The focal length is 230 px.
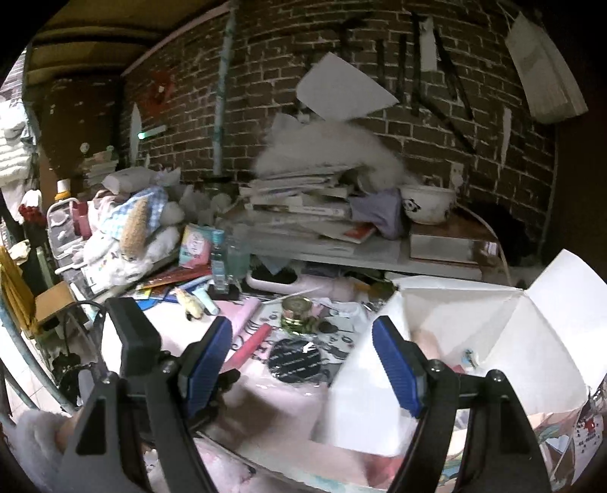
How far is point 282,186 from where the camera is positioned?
1.497 feet

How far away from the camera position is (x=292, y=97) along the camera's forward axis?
63.9 centimetres

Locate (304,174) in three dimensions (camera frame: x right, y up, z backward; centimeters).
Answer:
(0.1, 16.7, -45.3)

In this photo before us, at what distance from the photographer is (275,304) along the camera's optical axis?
391 millimetres

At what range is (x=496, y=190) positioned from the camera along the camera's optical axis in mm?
488

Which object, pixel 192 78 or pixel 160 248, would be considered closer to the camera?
pixel 160 248

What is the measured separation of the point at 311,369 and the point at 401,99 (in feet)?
2.296

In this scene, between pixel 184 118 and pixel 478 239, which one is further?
pixel 184 118

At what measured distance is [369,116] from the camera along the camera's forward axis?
0.576 metres

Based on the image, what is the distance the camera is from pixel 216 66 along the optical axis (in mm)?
686

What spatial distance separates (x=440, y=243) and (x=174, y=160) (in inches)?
45.41

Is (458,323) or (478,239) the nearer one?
(458,323)

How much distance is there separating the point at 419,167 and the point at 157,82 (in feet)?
4.545

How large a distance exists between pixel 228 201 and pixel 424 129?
0.603m

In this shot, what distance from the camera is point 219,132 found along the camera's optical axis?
0.719 metres

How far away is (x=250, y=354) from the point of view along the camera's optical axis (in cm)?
28.2

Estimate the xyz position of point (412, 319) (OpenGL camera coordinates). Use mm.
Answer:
(106, -61, -204)

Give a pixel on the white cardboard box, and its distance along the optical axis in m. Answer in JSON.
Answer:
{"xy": [474, 334], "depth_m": 0.190}
